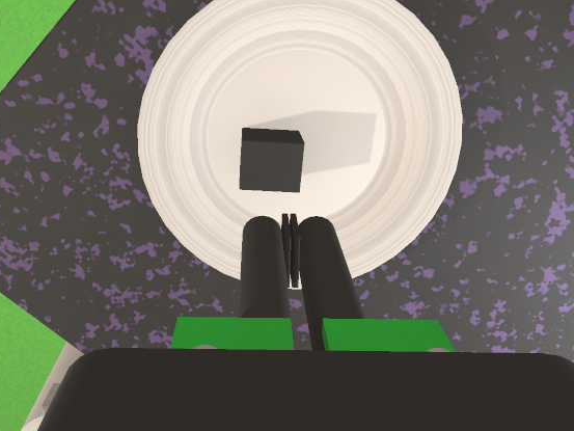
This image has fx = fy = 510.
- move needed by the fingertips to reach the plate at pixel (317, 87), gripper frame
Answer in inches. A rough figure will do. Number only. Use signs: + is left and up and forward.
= (-2, 0, 10)
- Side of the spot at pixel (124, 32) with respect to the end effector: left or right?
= left
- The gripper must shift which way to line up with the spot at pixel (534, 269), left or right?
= right
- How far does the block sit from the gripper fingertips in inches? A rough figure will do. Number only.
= 9
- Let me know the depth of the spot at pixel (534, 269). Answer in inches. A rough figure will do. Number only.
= 18
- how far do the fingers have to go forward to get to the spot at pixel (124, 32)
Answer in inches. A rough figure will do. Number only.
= 10
